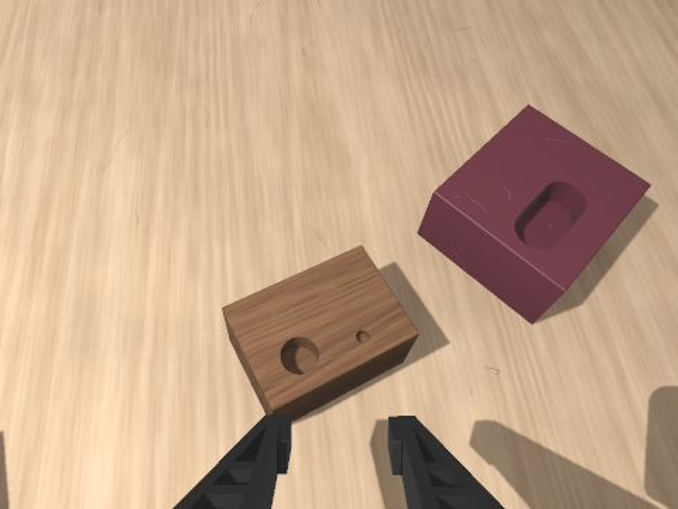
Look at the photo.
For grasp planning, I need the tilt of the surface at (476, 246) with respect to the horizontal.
90°.

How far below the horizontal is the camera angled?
60°.

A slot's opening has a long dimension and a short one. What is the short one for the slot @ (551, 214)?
0.8 inches.

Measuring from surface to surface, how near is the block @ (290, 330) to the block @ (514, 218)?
1.6 inches.

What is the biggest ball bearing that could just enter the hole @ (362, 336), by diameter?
0.2 inches.

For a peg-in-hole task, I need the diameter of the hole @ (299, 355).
0.5 inches.

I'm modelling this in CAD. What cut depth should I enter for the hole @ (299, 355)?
0.4 inches.

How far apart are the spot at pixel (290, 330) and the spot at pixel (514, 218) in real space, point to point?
4.2 inches.

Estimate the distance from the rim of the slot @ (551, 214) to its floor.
0.6 inches.

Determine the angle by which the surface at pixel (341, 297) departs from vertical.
90°.

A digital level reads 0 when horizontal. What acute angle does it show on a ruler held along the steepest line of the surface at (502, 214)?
0°.

